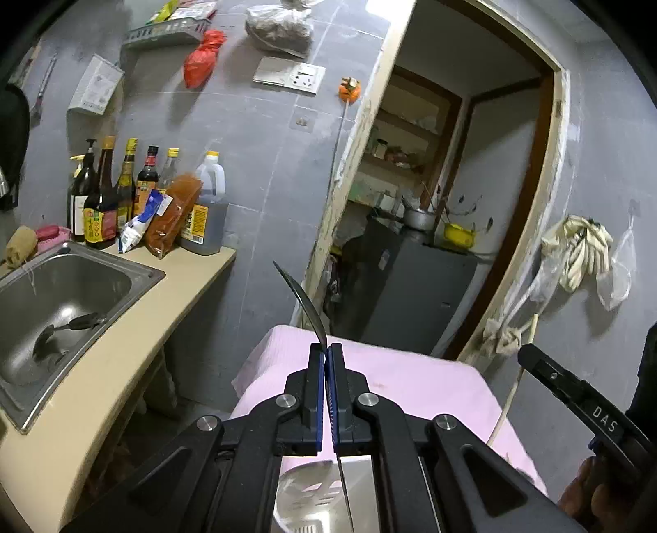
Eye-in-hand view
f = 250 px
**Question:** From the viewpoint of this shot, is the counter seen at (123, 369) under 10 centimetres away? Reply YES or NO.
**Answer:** NO.

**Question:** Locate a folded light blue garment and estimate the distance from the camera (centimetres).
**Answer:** Not found.

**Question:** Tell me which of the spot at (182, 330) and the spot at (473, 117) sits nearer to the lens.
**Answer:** spot at (182, 330)

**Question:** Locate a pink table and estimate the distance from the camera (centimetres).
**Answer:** (431, 381), 40.9 centimetres

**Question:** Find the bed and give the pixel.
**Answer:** Not in frame.

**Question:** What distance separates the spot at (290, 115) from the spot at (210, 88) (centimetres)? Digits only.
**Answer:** 24.6

